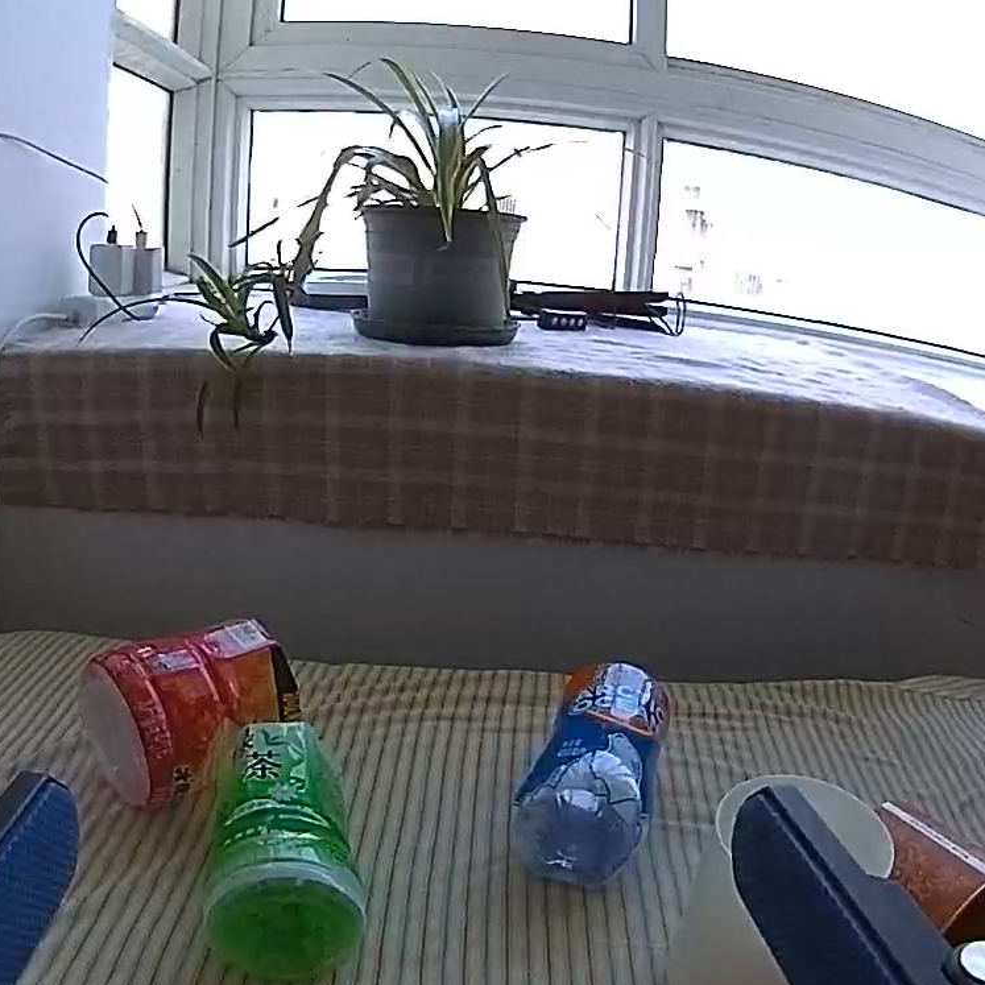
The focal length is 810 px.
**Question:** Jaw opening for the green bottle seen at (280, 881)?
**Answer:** 5 cm.

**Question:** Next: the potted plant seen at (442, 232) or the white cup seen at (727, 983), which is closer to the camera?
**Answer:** The white cup.

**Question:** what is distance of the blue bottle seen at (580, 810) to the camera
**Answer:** 33 cm.

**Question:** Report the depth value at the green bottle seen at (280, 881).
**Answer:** 28 cm.

